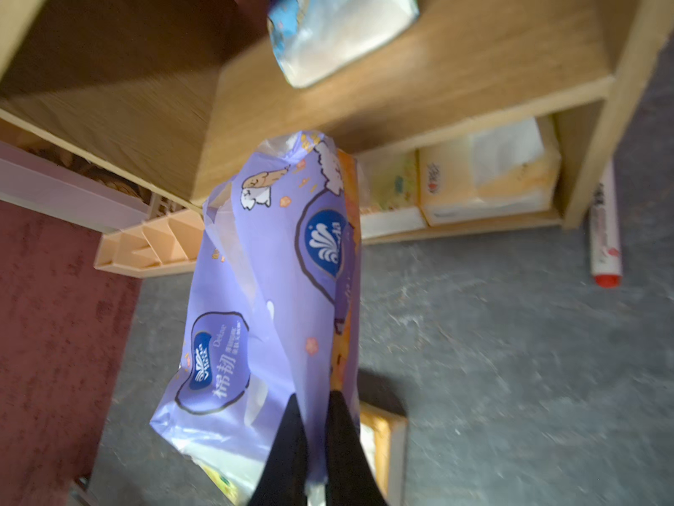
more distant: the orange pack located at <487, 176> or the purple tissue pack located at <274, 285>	The orange pack.
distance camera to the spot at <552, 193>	0.253 metres.
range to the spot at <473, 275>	0.294 metres.
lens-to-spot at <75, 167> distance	0.412 metres.
